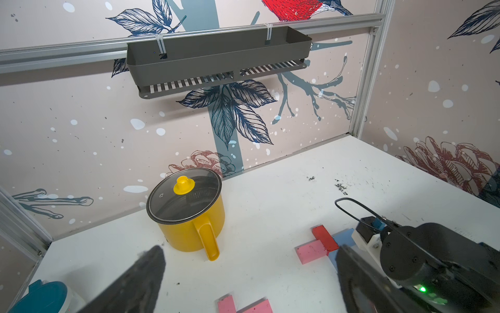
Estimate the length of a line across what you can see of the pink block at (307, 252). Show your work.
Real span: about 6.3 cm
Edges: (298, 256), (324, 246)
Apparent span = sqrt((324 - 298)^2 + (256 - 246)^2) = 28 px
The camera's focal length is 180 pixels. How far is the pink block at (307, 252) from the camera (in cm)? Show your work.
Depth = focal length * real span / apparent span = 180 * 6.3 / 28 = 40.5 cm
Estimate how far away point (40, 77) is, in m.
0.379
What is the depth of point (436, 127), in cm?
56.2
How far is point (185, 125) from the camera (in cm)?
54.7
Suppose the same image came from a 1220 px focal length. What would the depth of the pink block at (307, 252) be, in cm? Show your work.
Depth = focal length * real span / apparent span = 1220 * 6.3 / 28 = 274.5 cm
